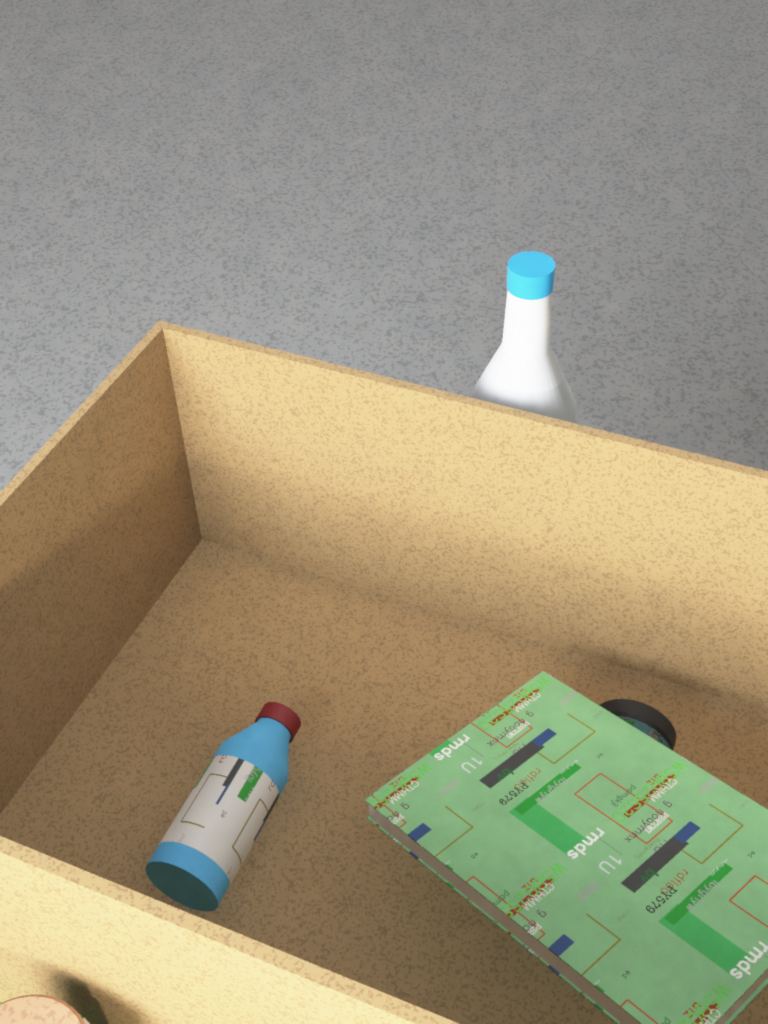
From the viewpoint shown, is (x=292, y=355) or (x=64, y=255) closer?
(x=292, y=355)

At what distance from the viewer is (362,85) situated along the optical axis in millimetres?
3197

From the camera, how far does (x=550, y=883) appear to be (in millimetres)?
709

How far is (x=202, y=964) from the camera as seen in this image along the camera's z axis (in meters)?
0.58

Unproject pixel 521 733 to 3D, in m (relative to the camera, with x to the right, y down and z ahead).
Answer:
(0.090, 0.145, 0.809)

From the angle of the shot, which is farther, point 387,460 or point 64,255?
point 64,255

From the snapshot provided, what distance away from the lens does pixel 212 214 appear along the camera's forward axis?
2768 millimetres

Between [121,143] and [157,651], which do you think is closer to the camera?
[157,651]

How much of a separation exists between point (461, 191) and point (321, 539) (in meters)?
2.00

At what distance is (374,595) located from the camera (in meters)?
0.99

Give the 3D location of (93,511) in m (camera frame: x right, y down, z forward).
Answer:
(-0.203, 0.000, 0.864)

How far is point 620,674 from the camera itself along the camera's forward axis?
0.93m

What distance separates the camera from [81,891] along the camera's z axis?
1.908ft

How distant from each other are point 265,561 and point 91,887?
46.4 cm

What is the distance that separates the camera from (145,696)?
0.92 meters

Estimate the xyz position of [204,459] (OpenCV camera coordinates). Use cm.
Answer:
(-14.0, -4.1, 96.6)

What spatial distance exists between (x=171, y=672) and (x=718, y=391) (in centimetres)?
159.0

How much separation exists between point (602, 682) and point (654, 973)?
291mm

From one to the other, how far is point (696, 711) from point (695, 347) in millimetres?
1592

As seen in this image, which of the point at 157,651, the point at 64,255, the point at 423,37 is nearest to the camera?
the point at 157,651

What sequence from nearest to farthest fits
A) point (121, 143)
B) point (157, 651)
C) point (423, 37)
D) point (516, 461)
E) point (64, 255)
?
1. point (516, 461)
2. point (157, 651)
3. point (64, 255)
4. point (121, 143)
5. point (423, 37)

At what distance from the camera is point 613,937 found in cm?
67.6

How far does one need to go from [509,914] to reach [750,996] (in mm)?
133
